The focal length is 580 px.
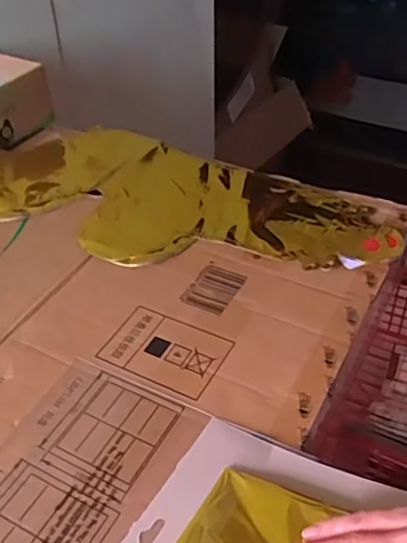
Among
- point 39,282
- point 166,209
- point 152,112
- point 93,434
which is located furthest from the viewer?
point 152,112

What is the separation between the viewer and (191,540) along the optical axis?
32.4 cm

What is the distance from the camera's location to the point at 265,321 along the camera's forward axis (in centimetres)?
48.1

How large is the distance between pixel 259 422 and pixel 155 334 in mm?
116

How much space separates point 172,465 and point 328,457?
0.391 m

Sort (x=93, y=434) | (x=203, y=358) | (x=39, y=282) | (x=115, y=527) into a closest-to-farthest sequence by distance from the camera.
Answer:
(x=115, y=527), (x=93, y=434), (x=203, y=358), (x=39, y=282)

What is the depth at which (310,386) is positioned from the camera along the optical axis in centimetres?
42.8

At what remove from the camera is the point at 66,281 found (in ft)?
1.679

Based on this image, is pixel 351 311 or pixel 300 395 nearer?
pixel 300 395

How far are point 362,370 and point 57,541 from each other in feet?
2.361

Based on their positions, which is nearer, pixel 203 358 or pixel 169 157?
pixel 203 358

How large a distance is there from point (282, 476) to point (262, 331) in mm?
138

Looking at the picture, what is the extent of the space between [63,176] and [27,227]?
0.142 meters

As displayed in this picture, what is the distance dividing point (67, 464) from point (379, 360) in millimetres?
724

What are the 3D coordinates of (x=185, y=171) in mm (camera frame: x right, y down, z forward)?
(-21, -106, 647)

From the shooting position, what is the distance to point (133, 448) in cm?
38.5

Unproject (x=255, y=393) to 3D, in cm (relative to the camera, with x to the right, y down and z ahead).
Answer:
(3.8, 9.1, 42.5)

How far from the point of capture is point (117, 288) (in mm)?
509

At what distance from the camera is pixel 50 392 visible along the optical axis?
0.421 m

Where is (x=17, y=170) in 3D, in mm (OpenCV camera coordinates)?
(-221, -118, 699)

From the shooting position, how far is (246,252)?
54.6 centimetres

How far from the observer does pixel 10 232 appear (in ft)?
1.912

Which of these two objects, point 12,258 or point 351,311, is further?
point 12,258
